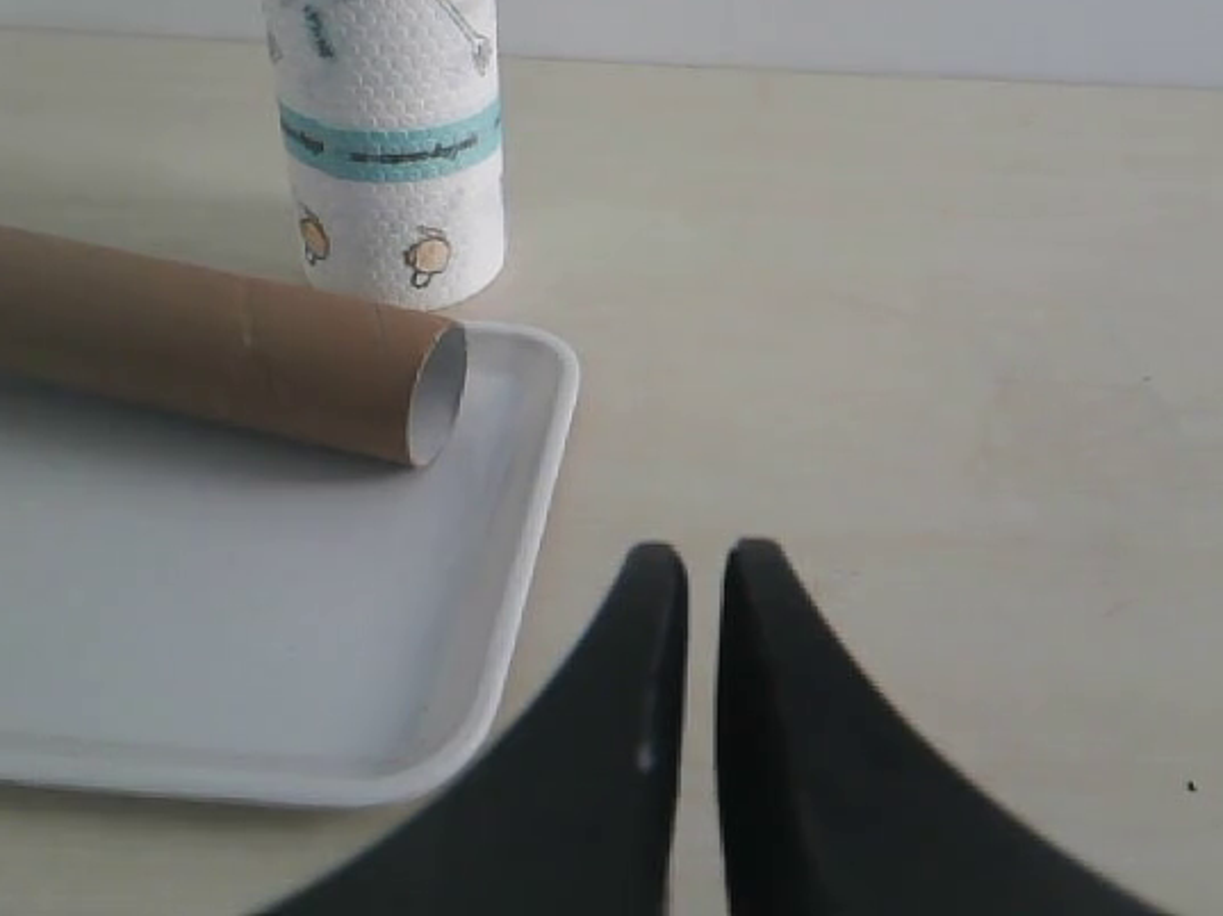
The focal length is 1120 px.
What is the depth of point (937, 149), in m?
0.59
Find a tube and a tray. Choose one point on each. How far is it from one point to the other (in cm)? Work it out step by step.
Tube: at (222, 340), depth ~ 35.7 cm
Tray: at (481, 668), depth ~ 31.0 cm
Difference in the image plane ~ 12.8 cm
Depth difference = 35.7 - 31.0 = 4.7 cm
Straight-line distance = sqrt(difference in the image plane**2 + depth difference**2) = sqrt(12.8**2 + 4.7**2) = 13.6 cm
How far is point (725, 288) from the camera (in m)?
0.48
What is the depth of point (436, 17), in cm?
39.0
